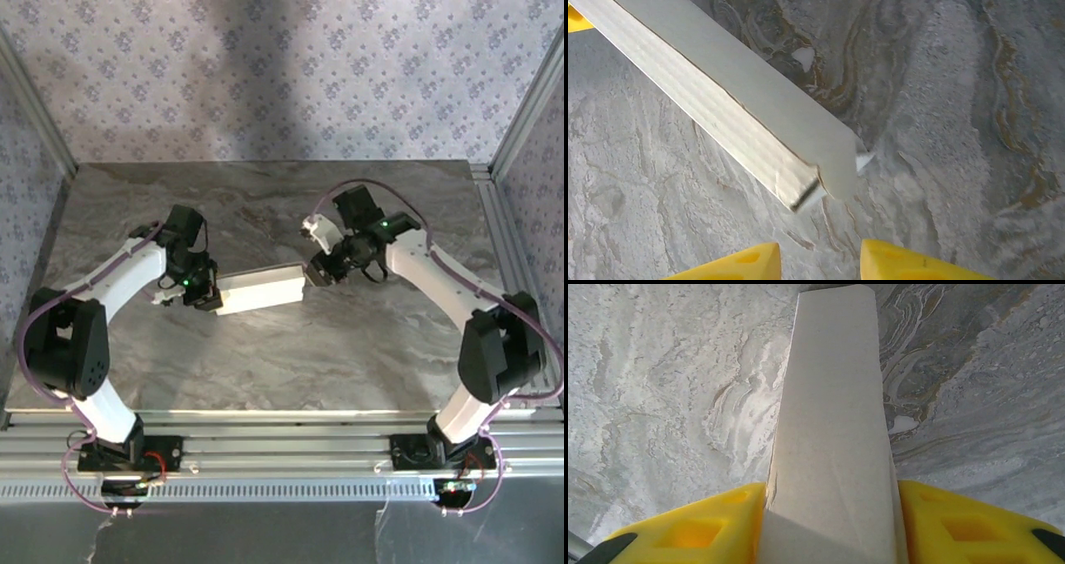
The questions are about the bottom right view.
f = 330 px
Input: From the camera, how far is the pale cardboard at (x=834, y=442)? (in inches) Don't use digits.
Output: three inches
